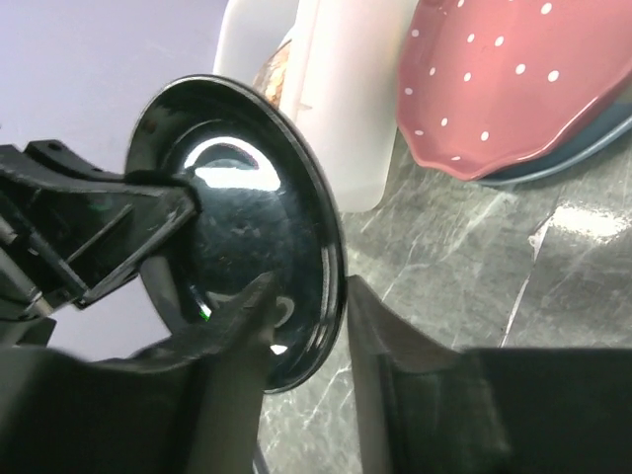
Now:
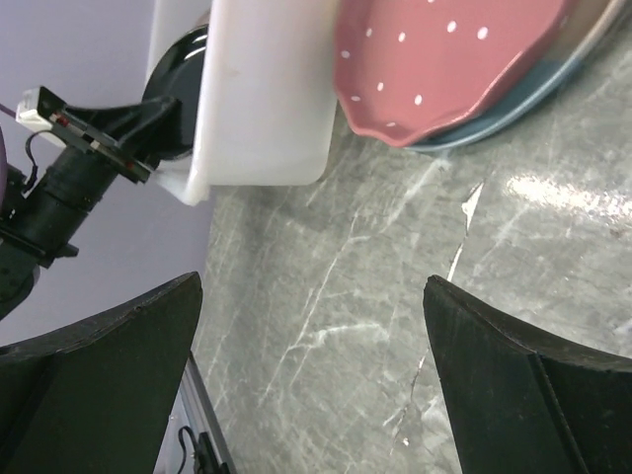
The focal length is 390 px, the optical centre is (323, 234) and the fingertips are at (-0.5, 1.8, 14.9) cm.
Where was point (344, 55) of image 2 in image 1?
[407, 92]
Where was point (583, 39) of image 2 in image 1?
out of view
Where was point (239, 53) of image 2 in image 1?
[313, 90]
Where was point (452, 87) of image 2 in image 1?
[521, 125]
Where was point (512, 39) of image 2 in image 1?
[585, 84]
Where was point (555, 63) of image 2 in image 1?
[629, 106]
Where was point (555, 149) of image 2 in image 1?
[629, 187]
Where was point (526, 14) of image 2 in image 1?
[602, 59]
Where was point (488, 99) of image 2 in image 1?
[561, 139]
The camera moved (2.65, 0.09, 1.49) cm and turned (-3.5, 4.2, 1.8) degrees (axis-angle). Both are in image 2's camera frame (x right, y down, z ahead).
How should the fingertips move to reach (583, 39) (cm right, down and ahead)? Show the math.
In image 1: out of view, so can't triangulate
Depth by eye: about 17.1 cm
Right of the camera: about 11.6 cm
Down from the camera: about -8.7 cm
From the fingertips = (right, down, depth) - fingertips = (11.6, -8.7, 17.1) - (-0.5, 1.8, 14.9) = (12.1, -10.5, 2.2) cm
Between the fingers? no
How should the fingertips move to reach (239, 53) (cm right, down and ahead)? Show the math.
In image 1: (313, 90)
Lens distortion: small
Corrected for the turn = (313, 90) rotated by (3.5, -4.2, -1.8) degrees = (279, 62)
Parallax in x = 279 - 239 = 40 px
Pixels from centre = 279 - 323 = -44 px
Depth = (focal length * move right - pixels from centre * move ahead) / parallax = (390 * 2.65 - (-44) * 1.49) / 40 = (1033.5 - (-65.56)) / 40 = 1099.06 / 40 = 27.5 cm
Right of the camera: about -6.0 cm
Down from the camera: about -12.9 cm
From the fingertips = (right, down, depth) - fingertips = (-6.0, -12.9, 27.5) - (-0.5, 1.8, 14.9) = (-5.5, -14.7, 12.6) cm
Between the fingers? no
